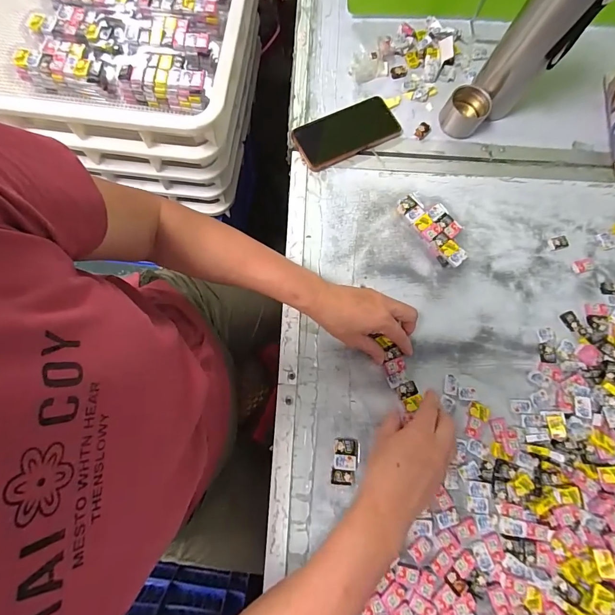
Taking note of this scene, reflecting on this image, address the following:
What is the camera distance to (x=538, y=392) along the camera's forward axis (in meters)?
0.502

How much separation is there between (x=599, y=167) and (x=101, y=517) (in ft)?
2.531

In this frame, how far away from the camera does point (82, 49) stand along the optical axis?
45.9 cm

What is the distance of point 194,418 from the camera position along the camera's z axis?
36.4cm

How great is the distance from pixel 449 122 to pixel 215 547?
2.335 ft

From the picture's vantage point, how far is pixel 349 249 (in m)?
0.530

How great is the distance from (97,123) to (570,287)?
70.4 centimetres

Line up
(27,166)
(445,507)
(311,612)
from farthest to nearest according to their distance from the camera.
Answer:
(445,507), (311,612), (27,166)

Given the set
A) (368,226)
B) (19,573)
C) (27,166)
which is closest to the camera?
(19,573)

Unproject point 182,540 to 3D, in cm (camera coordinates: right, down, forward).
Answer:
(-17.3, 31.5, 51.6)

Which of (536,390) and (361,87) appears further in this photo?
(361,87)

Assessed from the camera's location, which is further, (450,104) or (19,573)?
(450,104)

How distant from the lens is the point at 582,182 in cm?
57.2

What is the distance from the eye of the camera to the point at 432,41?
1.899 feet

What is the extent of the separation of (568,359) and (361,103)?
0.484 metres

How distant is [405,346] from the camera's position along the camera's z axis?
47.0 centimetres

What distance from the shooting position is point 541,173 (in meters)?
0.566

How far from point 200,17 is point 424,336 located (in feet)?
1.900

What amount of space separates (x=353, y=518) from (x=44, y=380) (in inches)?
11.83

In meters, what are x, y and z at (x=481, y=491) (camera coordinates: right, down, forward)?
(0.210, 0.221, 0.473)

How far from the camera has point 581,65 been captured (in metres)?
0.600

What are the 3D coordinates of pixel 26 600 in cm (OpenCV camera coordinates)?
(-14.4, 14.8, 19.1)

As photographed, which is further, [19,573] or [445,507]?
[445,507]
